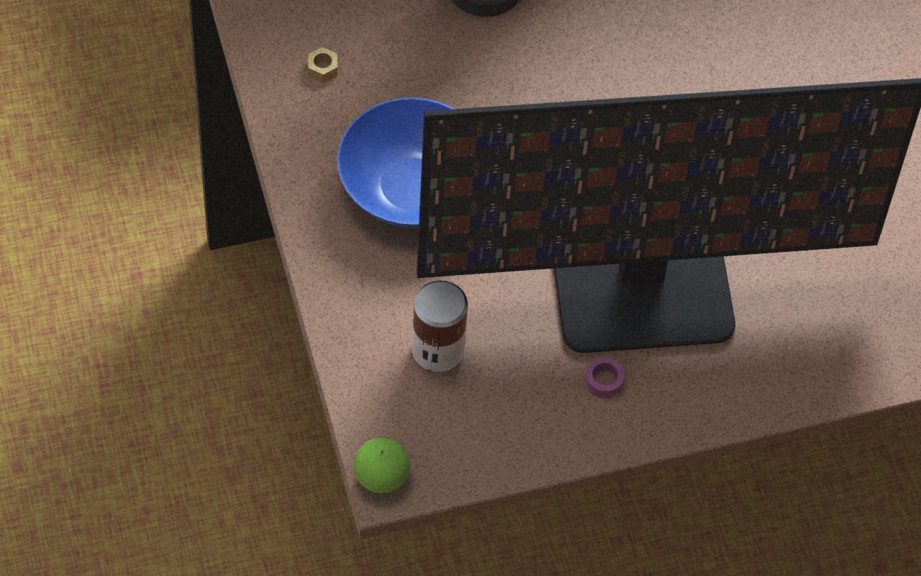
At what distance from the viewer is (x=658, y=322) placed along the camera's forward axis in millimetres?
3573

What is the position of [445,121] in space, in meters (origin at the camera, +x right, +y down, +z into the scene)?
(-0.017, -0.190, 3.215)

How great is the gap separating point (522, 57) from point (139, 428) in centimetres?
101.5

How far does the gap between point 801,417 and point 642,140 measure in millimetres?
458

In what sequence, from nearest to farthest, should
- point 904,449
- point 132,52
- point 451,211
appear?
1. point 451,211
2. point 904,449
3. point 132,52

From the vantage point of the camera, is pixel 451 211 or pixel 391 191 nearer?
pixel 451 211

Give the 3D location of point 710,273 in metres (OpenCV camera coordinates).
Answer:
(0.320, -0.018, 3.613)

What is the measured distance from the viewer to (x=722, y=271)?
3.615 m

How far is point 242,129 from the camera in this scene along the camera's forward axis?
4.320m

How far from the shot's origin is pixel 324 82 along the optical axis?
147.71 inches

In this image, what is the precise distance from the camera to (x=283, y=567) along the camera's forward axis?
169.87 inches

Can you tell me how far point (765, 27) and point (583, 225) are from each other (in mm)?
537

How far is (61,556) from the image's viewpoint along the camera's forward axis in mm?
4309

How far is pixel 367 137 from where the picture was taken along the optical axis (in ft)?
12.055

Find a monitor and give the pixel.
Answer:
(658, 196)

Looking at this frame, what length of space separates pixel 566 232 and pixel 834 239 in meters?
0.348

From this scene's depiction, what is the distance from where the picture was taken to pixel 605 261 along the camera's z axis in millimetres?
3527

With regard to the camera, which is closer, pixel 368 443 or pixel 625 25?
pixel 368 443
